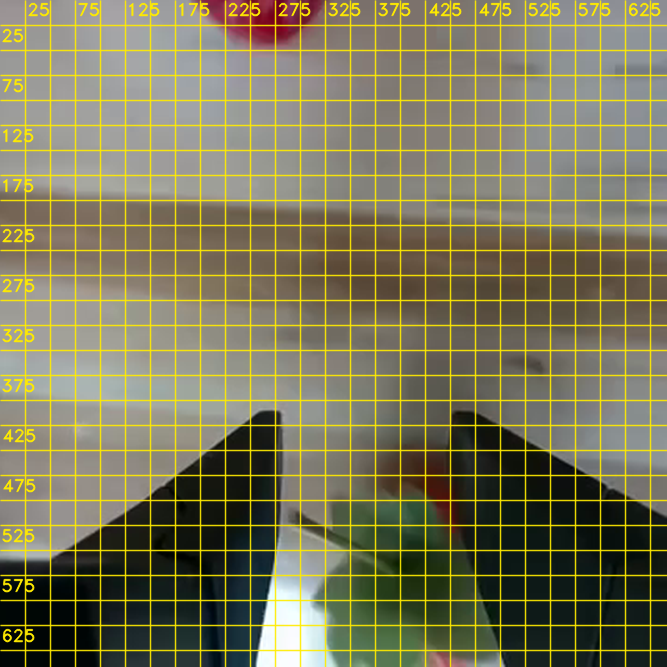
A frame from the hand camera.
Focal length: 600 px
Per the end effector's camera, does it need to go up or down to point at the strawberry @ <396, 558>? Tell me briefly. Go down to aim at the strawberry @ <396, 558>.
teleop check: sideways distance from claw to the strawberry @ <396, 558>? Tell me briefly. For the strawberry @ <396, 558>: 5 mm to the right.
